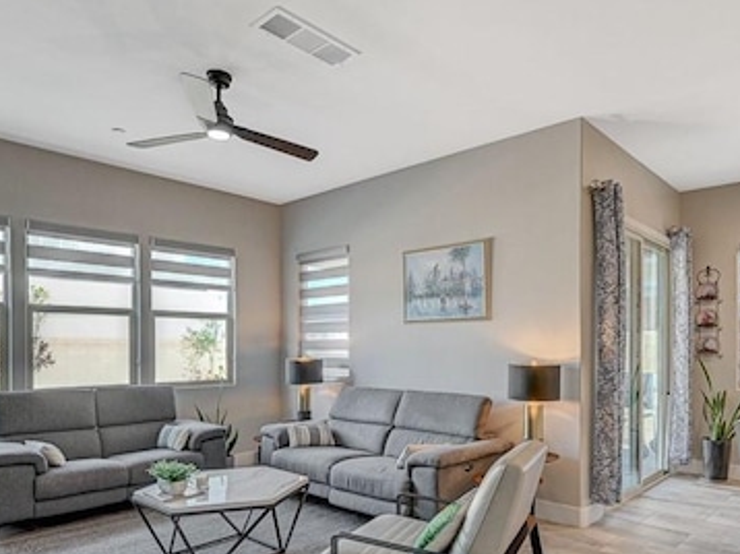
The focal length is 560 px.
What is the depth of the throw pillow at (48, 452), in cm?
429.9
